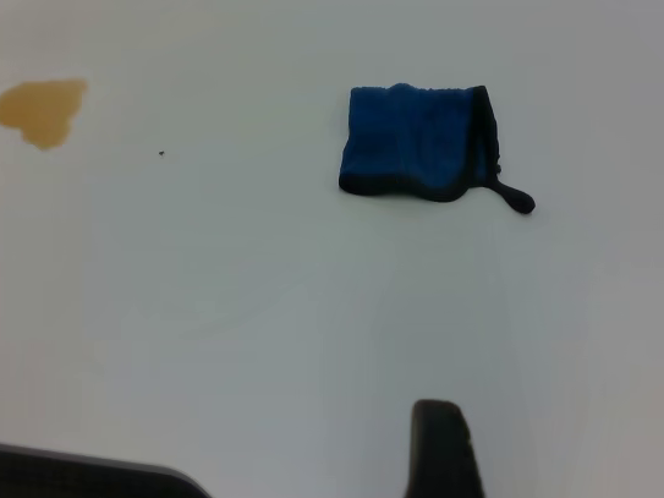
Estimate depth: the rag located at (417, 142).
roughly 58.8 cm
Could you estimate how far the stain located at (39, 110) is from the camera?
roughly 61.1 cm
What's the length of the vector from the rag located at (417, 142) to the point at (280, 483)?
roughly 28.0 cm
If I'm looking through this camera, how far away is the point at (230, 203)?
roughly 56.9 cm
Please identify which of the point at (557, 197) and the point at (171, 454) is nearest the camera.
the point at (171, 454)
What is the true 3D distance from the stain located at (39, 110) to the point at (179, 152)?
roughly 12.5 cm
